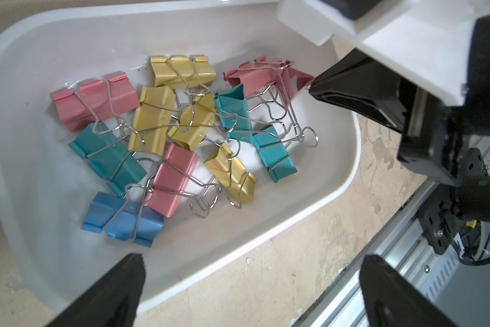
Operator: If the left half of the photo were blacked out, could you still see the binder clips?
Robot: no
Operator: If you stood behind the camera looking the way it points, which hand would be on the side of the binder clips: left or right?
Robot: left
